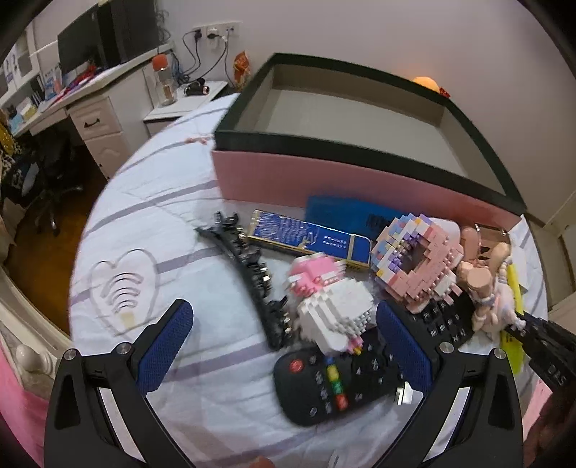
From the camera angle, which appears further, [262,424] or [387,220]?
[387,220]

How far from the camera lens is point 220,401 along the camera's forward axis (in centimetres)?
9.2

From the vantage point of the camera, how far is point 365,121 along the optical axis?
23.5 cm

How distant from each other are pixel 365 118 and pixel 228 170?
20.6cm

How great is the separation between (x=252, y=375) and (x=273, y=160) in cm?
12.4

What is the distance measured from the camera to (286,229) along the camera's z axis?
0.452 feet

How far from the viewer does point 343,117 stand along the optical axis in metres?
0.236

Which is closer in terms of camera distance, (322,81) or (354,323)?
(354,323)

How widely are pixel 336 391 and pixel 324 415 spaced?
15mm

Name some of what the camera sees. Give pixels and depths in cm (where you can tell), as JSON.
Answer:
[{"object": "black hair clip", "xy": [249, 274], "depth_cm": 12.4}, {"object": "desk", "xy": [86, 93]}, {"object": "remote", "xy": [345, 378], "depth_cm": 9.5}, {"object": "monitor", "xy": [78, 50]}]

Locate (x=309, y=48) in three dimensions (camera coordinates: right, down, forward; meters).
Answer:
(0.128, -0.888, 0.760)

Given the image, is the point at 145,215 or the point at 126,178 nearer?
the point at 145,215

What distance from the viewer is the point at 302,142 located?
11.8 centimetres

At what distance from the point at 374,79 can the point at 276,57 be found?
144 mm

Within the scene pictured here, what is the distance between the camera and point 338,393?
91 mm

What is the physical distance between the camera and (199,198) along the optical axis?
162 millimetres

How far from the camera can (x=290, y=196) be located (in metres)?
0.152

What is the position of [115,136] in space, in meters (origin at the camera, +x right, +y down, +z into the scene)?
(-0.706, -0.425, 0.664)
